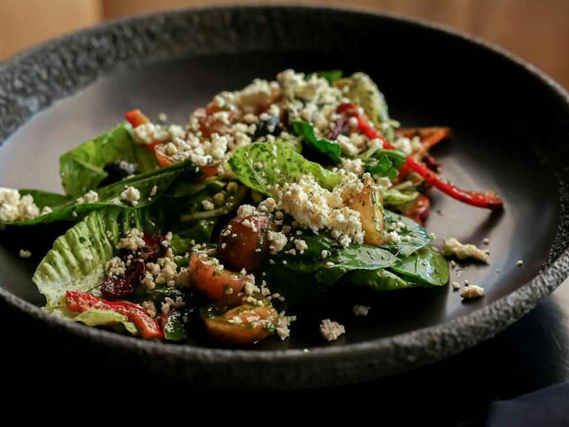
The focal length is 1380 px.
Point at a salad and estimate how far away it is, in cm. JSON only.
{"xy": [239, 215], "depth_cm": 52.9}
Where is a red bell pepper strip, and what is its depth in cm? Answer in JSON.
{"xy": [422, 171], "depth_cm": 58.4}
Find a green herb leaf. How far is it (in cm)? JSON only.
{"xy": [110, 197], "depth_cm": 56.7}
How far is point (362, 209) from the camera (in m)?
0.530
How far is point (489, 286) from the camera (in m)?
0.530
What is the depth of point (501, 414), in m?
0.475
